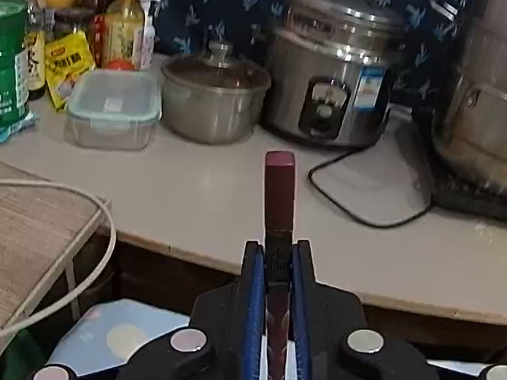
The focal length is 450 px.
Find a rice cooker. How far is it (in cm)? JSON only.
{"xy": [334, 52], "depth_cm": 71.3}
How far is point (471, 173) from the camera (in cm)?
69.3
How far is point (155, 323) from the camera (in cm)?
44.8
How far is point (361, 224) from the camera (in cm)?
62.6
